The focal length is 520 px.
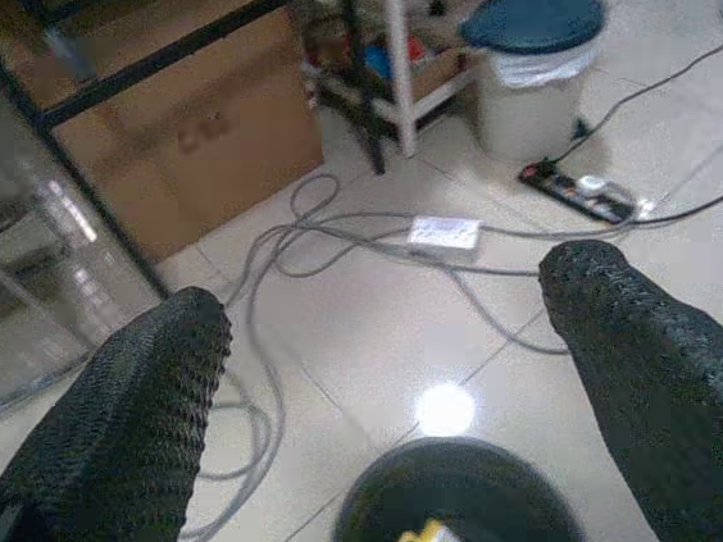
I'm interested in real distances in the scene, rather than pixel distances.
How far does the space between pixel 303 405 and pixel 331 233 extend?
1.264 ft

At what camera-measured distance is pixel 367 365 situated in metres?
0.917

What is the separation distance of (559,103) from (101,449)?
1116 mm

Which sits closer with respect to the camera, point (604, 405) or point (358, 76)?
point (604, 405)

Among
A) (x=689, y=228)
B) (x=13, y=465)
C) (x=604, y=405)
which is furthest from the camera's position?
(x=689, y=228)

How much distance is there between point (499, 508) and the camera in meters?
0.619

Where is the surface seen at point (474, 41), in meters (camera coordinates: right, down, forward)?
(0.217, -0.439, 0.991)

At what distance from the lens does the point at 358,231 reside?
43.70 inches

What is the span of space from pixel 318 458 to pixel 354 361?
175mm

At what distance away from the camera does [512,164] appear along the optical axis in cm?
116.1

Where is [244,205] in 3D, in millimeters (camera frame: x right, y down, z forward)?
(-270, -150, 1187)

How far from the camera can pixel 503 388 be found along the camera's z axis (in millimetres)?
859

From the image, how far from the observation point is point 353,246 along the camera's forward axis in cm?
108.4

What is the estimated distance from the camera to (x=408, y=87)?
3.582 feet

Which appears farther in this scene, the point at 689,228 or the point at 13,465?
the point at 689,228

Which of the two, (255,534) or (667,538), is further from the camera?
(255,534)

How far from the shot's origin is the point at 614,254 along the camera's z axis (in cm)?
8.5

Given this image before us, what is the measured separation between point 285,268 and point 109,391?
3.341ft

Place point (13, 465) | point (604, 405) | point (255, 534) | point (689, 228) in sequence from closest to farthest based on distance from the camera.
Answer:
point (13, 465) < point (604, 405) < point (255, 534) < point (689, 228)

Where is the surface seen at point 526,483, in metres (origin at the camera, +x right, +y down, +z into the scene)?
(0.172, 0.223, 0.551)

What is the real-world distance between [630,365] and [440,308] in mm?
899

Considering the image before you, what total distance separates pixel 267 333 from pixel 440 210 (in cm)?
44.4

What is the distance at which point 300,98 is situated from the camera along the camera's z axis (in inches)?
43.66
